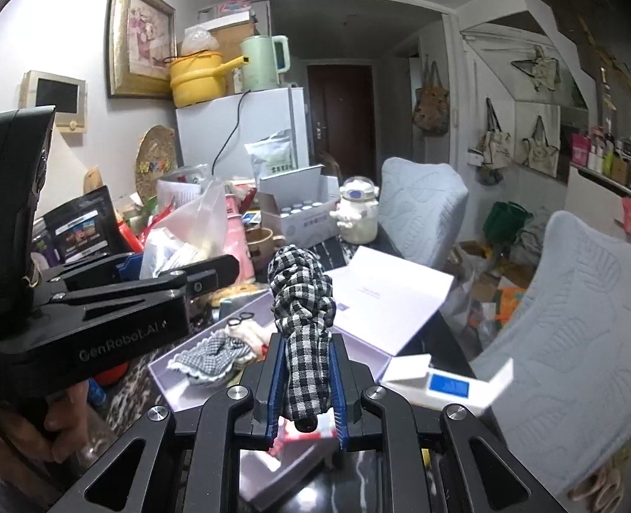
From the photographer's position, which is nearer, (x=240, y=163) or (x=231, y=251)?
(x=231, y=251)

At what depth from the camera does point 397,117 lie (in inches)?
112.87

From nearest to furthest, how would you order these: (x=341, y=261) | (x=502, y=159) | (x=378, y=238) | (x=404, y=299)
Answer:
(x=404, y=299), (x=341, y=261), (x=378, y=238), (x=502, y=159)

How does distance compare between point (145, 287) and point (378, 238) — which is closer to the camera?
point (145, 287)

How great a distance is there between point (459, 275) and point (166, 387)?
5.604 ft

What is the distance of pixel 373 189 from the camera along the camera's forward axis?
61.3cm

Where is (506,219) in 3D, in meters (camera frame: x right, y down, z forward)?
(1.359, -0.284, 1.531)

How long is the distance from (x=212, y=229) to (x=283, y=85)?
3.268 ft

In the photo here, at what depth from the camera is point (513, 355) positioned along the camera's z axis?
0.40 metres

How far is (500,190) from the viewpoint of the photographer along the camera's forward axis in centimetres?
170.1

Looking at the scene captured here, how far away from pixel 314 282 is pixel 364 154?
3.84 metres

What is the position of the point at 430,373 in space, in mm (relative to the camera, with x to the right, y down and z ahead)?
(120, 119, 238)

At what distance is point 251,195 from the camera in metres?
0.54

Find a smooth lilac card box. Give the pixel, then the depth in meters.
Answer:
(380,303), 0.401 meters

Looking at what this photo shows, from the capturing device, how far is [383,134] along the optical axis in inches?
130.69

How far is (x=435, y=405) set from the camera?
21.0cm

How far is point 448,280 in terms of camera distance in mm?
456

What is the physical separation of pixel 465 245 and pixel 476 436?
2.21 m
